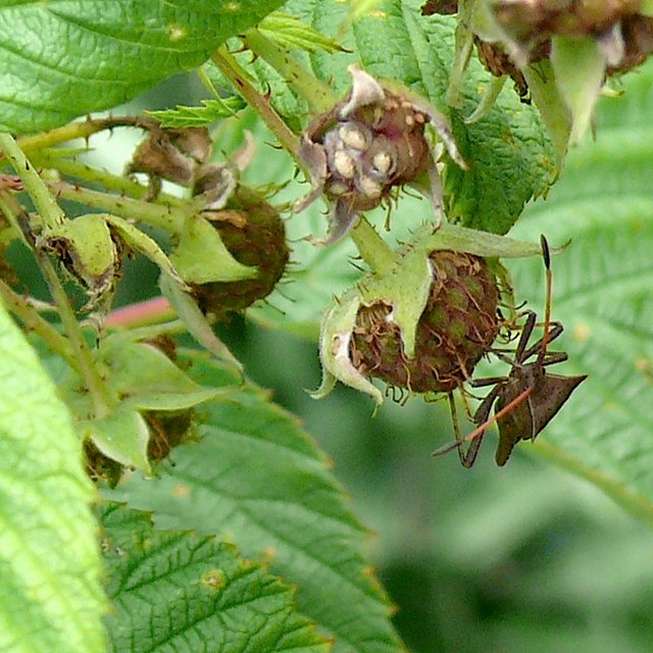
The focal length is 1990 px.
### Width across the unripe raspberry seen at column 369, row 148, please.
Approximately 1.3 cm.

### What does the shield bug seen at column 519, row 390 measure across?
Just about 0.8 cm.

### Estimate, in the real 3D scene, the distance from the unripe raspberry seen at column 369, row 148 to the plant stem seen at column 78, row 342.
About 3.5 cm.

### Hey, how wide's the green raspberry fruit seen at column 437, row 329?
That'd be about 1.2 cm.

